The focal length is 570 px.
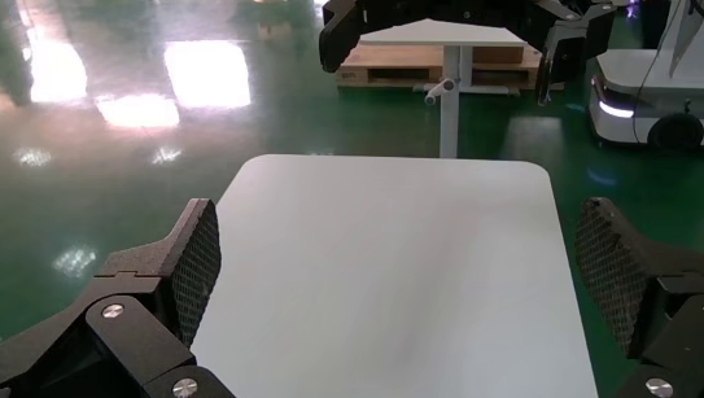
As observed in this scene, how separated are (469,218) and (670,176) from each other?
1675 millimetres

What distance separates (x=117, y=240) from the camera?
2242 millimetres

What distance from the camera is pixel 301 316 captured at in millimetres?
729

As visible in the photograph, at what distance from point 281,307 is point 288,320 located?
0.02 m

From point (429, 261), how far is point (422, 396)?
0.762ft

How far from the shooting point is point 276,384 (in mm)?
645

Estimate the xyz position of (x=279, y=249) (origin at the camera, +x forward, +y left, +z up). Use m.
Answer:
(0.833, 0.107, -0.074)

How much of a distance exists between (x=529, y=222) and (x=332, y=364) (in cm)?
41.9

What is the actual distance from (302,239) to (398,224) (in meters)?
0.15

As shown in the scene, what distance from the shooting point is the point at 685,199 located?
208.0cm

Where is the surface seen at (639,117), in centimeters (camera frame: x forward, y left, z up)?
(236.9, -121.8, 34.7)

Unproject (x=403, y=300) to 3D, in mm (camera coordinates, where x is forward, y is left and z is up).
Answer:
(757, -69, -135)

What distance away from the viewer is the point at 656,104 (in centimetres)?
232.2

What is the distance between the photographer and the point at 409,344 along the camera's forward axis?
69.6 centimetres

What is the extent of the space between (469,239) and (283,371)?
361 millimetres

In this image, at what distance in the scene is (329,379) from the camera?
2.141ft

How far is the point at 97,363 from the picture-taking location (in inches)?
4.02

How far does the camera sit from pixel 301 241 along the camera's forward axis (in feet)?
2.79
